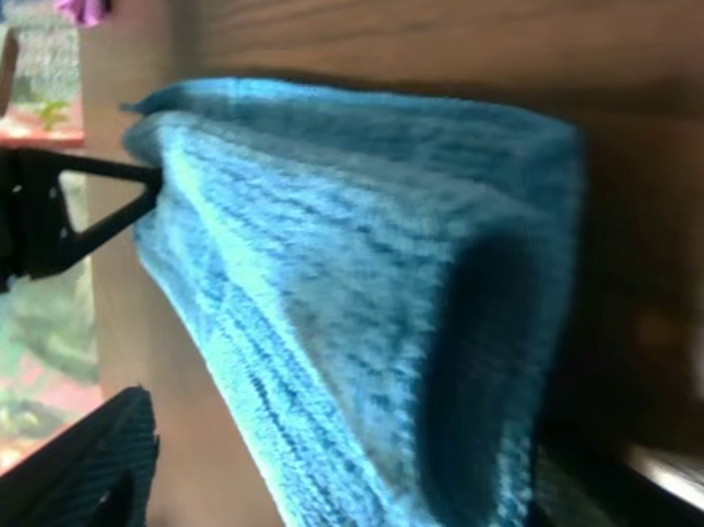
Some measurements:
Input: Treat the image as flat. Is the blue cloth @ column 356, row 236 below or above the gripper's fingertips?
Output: above
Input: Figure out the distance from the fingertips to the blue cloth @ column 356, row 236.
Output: roughly 4 cm
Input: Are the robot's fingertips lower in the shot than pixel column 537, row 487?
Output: no
